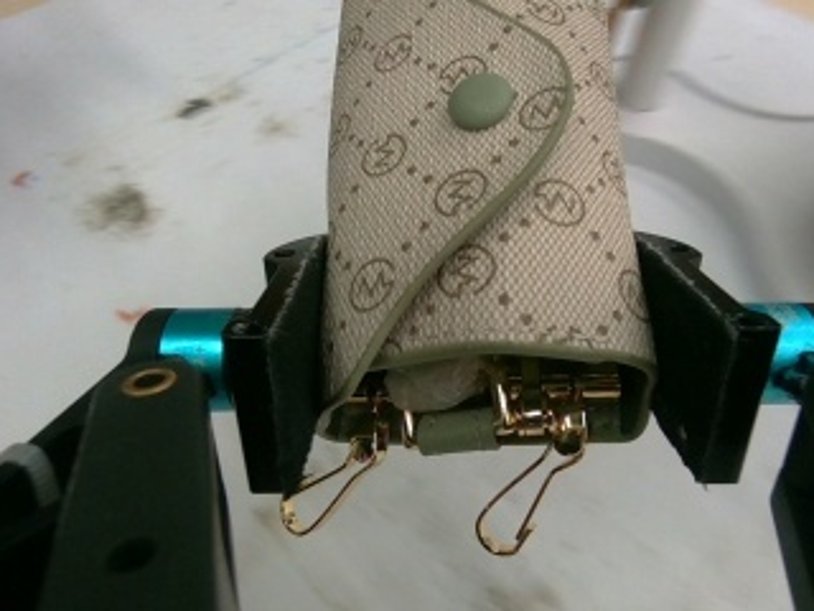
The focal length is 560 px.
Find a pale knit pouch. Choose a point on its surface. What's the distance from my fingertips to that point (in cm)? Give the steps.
Where the fingertips would meet: at (475, 337), depth ≈ 11.2 cm
Pale knit pouch: at (482, 263), depth ≈ 8.7 cm
Ahead = object depth - fingertip depth = 8.7 - 11.2 = -2.5 cm
Right of the fingertips ≈ -0.1 cm
Down from the fingertips ≈ -1.3 cm
Straight-line distance = √(ahead² + right² + down²) = √((-2.5)² + (-0.1)² + (-1.3)²) = 2.8 cm
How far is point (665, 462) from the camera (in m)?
0.172
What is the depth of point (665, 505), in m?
0.165
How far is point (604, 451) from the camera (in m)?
0.174
